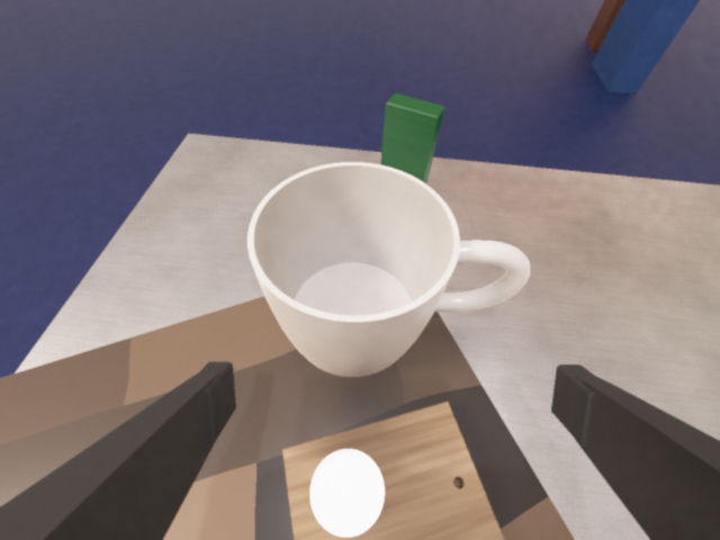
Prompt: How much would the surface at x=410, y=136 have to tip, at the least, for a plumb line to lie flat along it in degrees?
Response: 0

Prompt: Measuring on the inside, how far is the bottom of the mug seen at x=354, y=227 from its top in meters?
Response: 0.067

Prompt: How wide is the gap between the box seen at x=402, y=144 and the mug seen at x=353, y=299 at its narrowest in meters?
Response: 0.075

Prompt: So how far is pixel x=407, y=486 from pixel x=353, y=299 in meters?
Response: 0.093

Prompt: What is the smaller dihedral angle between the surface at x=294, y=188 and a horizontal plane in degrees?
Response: 89

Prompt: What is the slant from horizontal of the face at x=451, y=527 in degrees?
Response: 0

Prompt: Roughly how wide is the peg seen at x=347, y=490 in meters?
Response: 0.027

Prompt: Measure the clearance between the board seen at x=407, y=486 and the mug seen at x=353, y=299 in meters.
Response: 0.022

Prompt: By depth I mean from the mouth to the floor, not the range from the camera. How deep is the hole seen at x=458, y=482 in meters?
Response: 0.007

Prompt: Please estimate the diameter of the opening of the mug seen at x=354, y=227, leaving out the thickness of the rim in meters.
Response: 0.078

